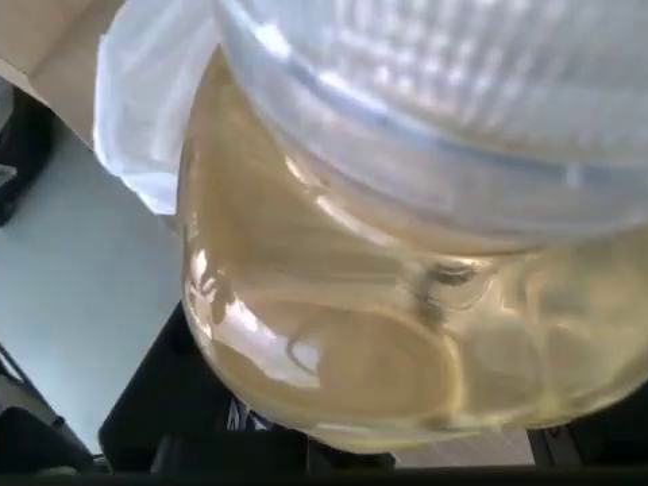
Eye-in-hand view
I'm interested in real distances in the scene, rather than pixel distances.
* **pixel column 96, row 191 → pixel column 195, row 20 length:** 1.52 m
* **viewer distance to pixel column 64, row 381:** 1.48 m
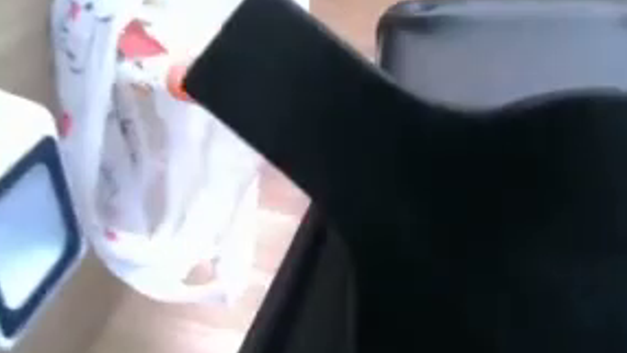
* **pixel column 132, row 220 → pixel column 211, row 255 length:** 0.08 m
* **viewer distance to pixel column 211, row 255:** 0.69 m
